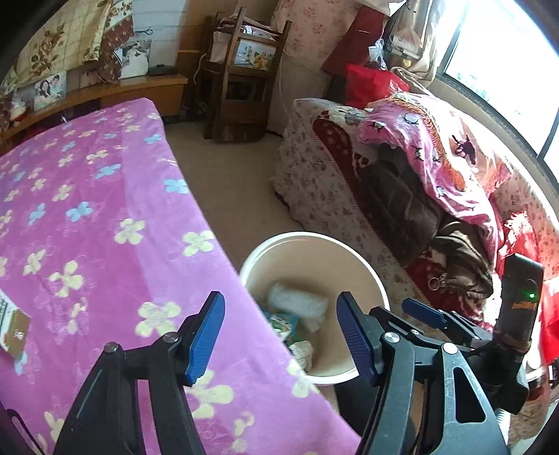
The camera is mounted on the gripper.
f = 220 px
closer one? pixel [230, 265] / pixel [223, 378]
Tell me briefly.
Answer: Should be pixel [223, 378].
Which one is deeper in the image, pixel [360, 206] or pixel [406, 216]? Tell me briefly.
Answer: Pixel [360, 206], by depth.
What depth would a depth sensor at the camera report for pixel [143, 308]? Tell me briefly.
Answer: Estimated at 0.154m.
